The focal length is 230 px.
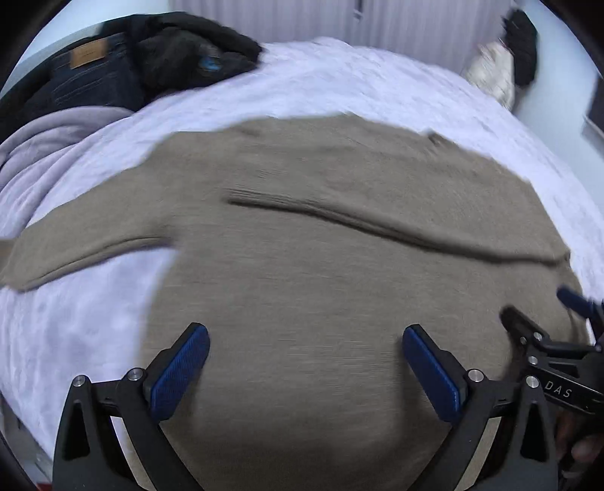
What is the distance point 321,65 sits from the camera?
1.711 feet

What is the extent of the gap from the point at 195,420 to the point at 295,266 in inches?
4.29

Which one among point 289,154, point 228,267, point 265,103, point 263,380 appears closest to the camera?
point 263,380

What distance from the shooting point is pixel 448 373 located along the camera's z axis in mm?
65

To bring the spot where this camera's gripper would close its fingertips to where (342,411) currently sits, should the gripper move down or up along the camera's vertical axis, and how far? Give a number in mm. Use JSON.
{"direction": "down", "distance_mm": 42}

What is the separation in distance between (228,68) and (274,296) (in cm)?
55.8

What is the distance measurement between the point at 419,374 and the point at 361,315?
0.050 m

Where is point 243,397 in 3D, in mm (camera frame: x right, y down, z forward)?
(-30, 70, 98)

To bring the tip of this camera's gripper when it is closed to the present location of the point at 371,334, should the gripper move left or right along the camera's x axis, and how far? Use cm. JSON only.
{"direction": "right", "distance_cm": 3.8}

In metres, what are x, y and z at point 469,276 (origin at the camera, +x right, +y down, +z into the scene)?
(0.127, 0.014, 0.145)

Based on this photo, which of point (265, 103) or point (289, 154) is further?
point (265, 103)

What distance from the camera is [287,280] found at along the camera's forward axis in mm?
140

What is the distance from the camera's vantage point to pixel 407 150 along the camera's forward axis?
0.242m

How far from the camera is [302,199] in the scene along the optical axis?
17.2 cm

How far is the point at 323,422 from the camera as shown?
93 millimetres

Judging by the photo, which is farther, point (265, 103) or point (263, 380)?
point (265, 103)

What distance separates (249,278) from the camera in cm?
14.0

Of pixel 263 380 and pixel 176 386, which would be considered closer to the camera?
pixel 176 386

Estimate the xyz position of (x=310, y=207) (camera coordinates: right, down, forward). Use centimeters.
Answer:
(0.4, -3.7, 17.0)

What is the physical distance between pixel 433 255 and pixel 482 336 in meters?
0.072

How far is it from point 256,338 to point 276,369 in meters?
0.020

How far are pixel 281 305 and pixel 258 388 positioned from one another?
48 millimetres

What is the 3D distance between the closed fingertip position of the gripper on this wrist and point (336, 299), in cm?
2.2

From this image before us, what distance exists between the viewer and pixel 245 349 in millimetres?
114

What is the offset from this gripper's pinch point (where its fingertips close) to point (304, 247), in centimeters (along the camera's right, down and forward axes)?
(0.1, -4.2, 2.6)

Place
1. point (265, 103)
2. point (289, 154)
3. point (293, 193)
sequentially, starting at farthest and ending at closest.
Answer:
1. point (265, 103)
2. point (289, 154)
3. point (293, 193)

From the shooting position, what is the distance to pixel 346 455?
0.083 meters
